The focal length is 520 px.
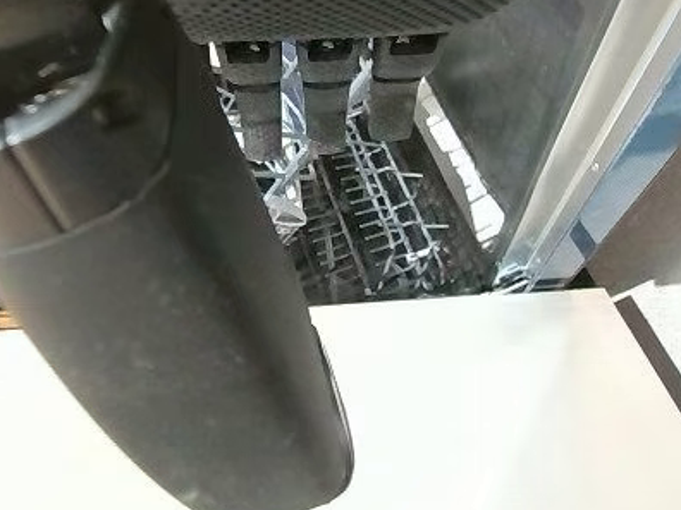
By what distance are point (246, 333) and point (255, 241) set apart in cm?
1.2

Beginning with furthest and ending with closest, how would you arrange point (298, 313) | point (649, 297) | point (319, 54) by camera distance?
point (649, 297) > point (319, 54) > point (298, 313)

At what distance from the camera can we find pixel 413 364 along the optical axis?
18.21 inches

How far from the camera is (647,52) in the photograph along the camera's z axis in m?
0.290

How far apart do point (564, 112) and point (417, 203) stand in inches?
11.11

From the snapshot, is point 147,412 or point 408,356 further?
point 408,356

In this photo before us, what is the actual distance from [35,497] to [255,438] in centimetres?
22.0

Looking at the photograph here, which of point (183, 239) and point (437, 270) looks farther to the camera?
point (437, 270)

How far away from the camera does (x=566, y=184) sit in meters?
0.399

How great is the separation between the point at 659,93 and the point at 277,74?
0.264m

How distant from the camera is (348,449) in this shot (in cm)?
10.1

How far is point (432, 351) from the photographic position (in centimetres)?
49.1

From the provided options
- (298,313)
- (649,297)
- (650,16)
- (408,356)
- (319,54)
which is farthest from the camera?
(649,297)

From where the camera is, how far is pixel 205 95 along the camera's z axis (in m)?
0.059

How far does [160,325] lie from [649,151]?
1.275ft

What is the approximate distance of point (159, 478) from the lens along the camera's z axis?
8.1 centimetres

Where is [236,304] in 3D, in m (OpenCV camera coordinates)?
(-0.013, 0.006, 0.064)

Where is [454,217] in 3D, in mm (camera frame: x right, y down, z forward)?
(127, -44, 605)

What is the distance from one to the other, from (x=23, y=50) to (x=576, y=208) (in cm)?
42.4

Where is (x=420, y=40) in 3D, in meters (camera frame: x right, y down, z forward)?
(0.020, -0.054, 0.132)

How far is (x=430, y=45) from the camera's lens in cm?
13.4

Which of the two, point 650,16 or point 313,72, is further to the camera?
point 650,16

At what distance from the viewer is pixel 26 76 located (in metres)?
0.049
